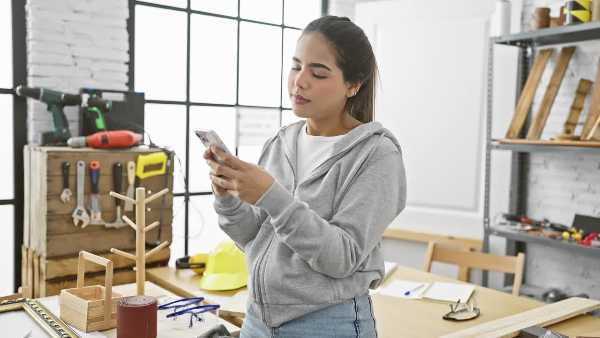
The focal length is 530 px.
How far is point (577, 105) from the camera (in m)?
2.992
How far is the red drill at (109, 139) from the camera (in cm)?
241.8
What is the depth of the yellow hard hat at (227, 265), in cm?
214.6
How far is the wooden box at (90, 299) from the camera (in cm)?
145.3
